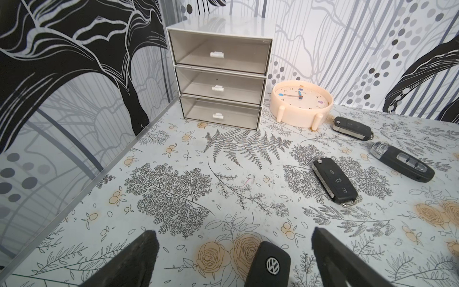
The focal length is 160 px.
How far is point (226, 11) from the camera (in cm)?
36.4
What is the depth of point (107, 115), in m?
0.289
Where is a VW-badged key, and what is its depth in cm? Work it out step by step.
Location: (269, 266)
Opposite edges: (251, 262), (288, 274)
Span in the image = sqrt((288 - 251)^2 + (274 - 262)^2) = 39 px
Physical span ≈ 3.6 cm
Distance = focal length * physical span / span in the image = 160 * 3.6 / 39 = 14.8 cm
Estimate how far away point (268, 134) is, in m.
0.308
